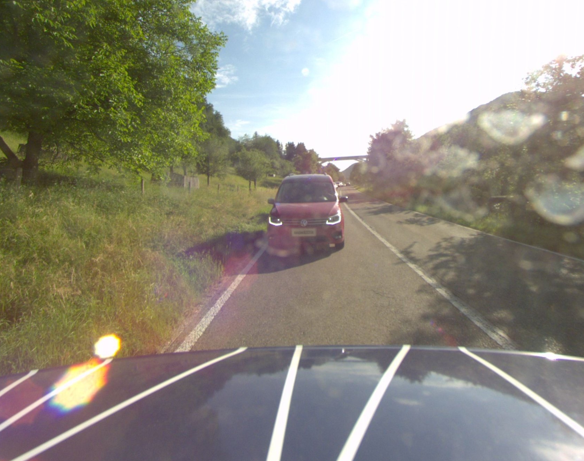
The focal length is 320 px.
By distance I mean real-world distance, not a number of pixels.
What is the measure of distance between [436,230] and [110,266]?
30.1 feet

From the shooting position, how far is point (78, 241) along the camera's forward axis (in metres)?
6.26

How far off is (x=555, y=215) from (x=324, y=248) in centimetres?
844

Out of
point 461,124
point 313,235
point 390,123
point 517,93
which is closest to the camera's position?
point 313,235

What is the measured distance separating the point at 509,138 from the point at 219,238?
31.1 ft

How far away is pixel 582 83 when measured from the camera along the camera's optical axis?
8528 mm

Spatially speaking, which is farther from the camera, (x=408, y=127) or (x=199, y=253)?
(x=408, y=127)

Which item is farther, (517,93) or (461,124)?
(461,124)

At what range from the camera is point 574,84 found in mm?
9131

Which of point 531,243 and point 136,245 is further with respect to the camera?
point 531,243

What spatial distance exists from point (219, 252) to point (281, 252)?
148 centimetres

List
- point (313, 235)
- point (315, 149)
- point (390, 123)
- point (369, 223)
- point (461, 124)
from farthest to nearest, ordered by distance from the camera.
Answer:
1. point (315, 149)
2. point (390, 123)
3. point (461, 124)
4. point (369, 223)
5. point (313, 235)

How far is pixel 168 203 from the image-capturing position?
39.3 feet

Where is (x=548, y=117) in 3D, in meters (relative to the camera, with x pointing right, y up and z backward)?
(8.02, 3.50, -9.31)

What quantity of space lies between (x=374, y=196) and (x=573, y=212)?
848 inches

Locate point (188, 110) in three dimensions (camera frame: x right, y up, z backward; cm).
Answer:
(-341, 394, -1005)

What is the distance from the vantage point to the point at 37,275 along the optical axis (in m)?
4.53

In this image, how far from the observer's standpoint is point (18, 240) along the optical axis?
527 centimetres

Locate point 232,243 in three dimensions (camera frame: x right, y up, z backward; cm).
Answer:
(-149, -30, -813)

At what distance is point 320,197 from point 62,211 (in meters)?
6.04

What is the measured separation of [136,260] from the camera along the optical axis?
19.5 ft

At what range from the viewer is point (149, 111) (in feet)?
31.1

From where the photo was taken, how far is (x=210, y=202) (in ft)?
45.9
